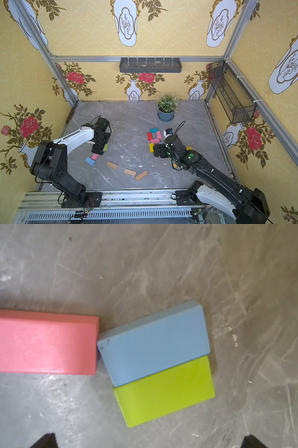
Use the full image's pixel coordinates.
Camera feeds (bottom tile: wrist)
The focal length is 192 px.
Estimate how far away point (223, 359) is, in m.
0.135
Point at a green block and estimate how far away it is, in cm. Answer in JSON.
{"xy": [167, 396], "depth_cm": 12.1}
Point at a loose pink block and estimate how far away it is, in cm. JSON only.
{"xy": [32, 343], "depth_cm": 10.0}
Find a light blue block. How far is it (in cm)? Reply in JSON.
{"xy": [155, 343], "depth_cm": 10.8}
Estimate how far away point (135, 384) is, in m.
0.116
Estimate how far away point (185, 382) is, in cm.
11.9
